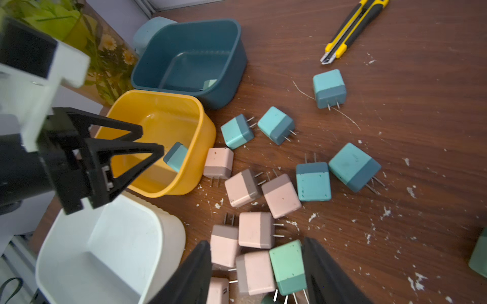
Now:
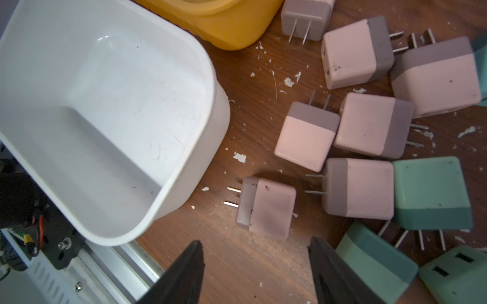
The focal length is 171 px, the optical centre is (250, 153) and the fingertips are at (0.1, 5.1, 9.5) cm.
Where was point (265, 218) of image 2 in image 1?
out of view
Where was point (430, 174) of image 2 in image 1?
[285, 255]
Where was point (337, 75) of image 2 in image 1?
[233, 204]
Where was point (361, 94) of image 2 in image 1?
[246, 213]
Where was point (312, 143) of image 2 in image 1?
[226, 249]
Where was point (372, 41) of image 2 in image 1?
[245, 183]
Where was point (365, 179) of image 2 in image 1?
[254, 267]
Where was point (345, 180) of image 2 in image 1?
[245, 270]
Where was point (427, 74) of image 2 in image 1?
[273, 196]
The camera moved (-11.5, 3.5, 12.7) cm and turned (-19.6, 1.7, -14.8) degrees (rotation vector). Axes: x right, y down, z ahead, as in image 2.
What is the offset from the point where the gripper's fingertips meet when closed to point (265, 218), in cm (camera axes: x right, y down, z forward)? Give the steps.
Same point in image 1: out of view, so can't triangulate
Depth: about 14.8 cm
Right of the camera: about 1.3 cm
Down from the camera: about 5.3 cm
Offset = (right, down, depth) - fingertips = (1.3, 5.3, 14.8) - (0.1, 5.1, 9.5) = (1.2, 0.2, 5.3) cm
Between the fingers? no
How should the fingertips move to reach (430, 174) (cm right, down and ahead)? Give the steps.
Same point in image 1: (285, 255)
Lens distortion: small
With the camera's turn undone = (285, 255) rotated by (19.6, -1.7, 14.8) degrees = (259, 191)
Disparity in x = 259 - 430 = -171 px
Pixels from centre = 259 - 250 = 9 px
Depth = (focal length * move right - pixels from centre * move ahead) / disparity = (171 * (-11.5) - 9 * 12.7) / (-171) = (-1966.5 - 114.3) / (-171) = -2080.8 / (-171) = 12.2 cm
Right of the camera = (x - centre x) * depth / focal length = (430 - 250) * 12.2 / 171 = 12.8 cm
Down from the camera = (y - centre y) * depth / focal length = (174 - 153) * 12.2 / 171 = 1.5 cm
Offset = (right, down, depth) - fingertips = (12.8, 1.5, 12.2) - (0.1, 5.1, 9.5) = (12.7, -3.6, 2.7) cm
Between the fingers? no
